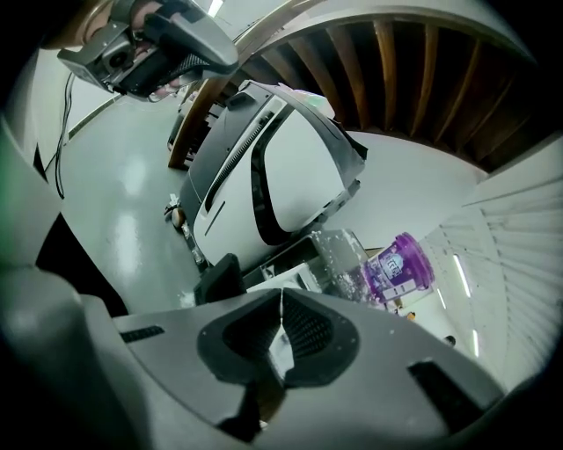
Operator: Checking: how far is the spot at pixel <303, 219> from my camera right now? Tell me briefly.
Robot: Along the camera's viewing axis, the spot at pixel <303, 219> is 0.52 meters out.
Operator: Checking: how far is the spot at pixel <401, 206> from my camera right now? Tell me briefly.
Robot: Along the camera's viewing axis, the spot at pixel <401, 206> is 1.09 meters out.
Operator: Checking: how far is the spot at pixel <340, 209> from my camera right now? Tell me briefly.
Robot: Along the camera's viewing axis, the spot at pixel <340, 209> is 1.45 meters out.
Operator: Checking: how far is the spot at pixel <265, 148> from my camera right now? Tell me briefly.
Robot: Along the camera's viewing axis, the spot at pixel <265, 148> is 0.40 meters out.
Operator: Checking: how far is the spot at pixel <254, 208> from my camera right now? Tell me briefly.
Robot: Along the camera's viewing axis, the spot at pixel <254, 208> is 0.47 meters out.
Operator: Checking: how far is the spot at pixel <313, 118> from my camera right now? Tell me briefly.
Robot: Along the camera's viewing axis, the spot at pixel <313, 118> is 0.34 meters out.
